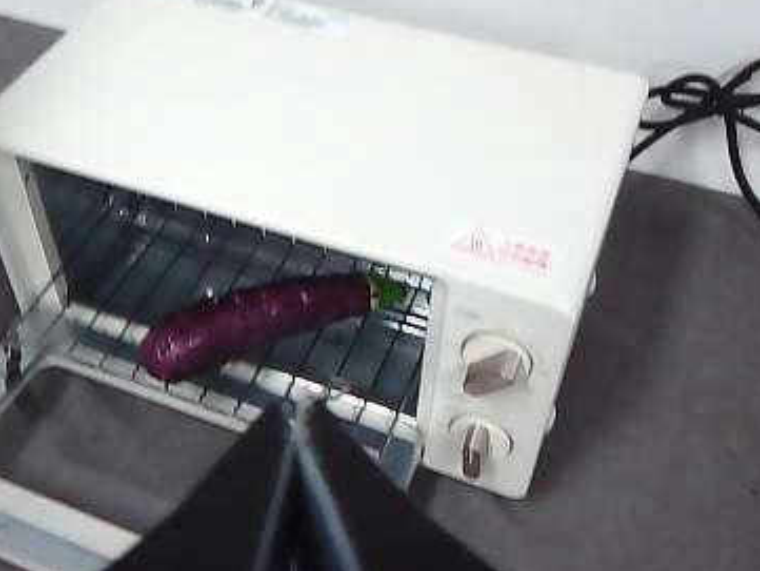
How much jaw opening does the eggplant require (m)?
0.033
